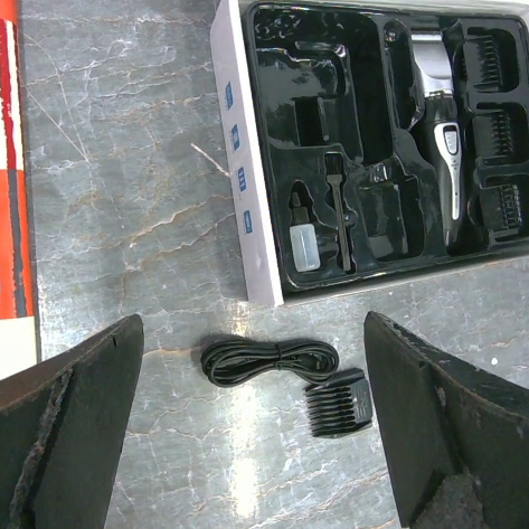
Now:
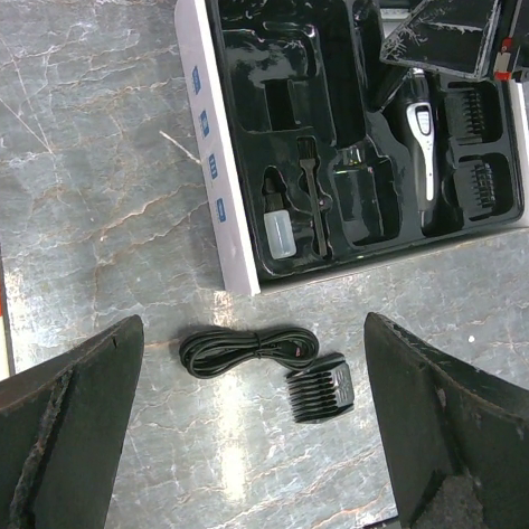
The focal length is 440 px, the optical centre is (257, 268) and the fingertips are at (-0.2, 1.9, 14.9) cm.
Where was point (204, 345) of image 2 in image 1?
[225, 354]
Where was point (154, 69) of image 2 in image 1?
[189, 85]
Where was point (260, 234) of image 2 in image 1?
[285, 246]
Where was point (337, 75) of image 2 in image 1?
[366, 93]
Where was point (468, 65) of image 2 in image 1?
[497, 87]
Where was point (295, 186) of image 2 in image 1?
[322, 200]
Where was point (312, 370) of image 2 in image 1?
[331, 385]
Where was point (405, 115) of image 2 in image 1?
[432, 135]
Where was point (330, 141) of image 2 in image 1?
[357, 158]
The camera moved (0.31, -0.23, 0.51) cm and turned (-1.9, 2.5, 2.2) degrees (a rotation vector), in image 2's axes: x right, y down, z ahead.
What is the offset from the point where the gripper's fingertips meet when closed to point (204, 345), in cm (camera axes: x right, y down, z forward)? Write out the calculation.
Same point in image 1: (225, 354)
Lens distortion: small
With the camera's turn undone = (225, 354) rotated by (1.9, -2.5, -2.2) degrees = (209, 341)
Disparity in x = 209 - 204 = 5 px, too small to triangulate
Depth: about 30.3 cm
Right of the camera = (x - centre x) * depth / focal length = (204 - 257) * 30.3 / 440 = -3.6 cm
Down from the camera = (y - centre y) * depth / focal length = (345 - 268) * 30.3 / 440 = 5.3 cm
Offset = (right, down, depth) - fingertips = (-3.6, 5.3, 30.3) - (-0.2, 1.9, 14.9) = (-3.4, 3.4, 15.4) cm
Between the fingers? no
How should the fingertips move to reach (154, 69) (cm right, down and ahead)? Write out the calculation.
Same point in image 1: (189, 85)
Lens distortion: small
With the camera's turn undone = (189, 85) rotated by (1.9, -2.5, -2.2) degrees = (161, 69)
Disparity in x = 161 - 154 = 7 px, too small to triangulate
Depth: about 31.2 cm
Right of the camera = (x - centre x) * depth / focal length = (154 - 257) * 31.2 / 440 = -7.3 cm
Down from the camera = (y - centre y) * depth / focal length = (69 - 268) * 31.2 / 440 = -14.1 cm
Offset = (right, down, depth) - fingertips = (-7.3, -14.1, 31.2) - (-0.2, 1.9, 14.9) = (-7.1, -16.0, 16.3) cm
Between the fingers? no
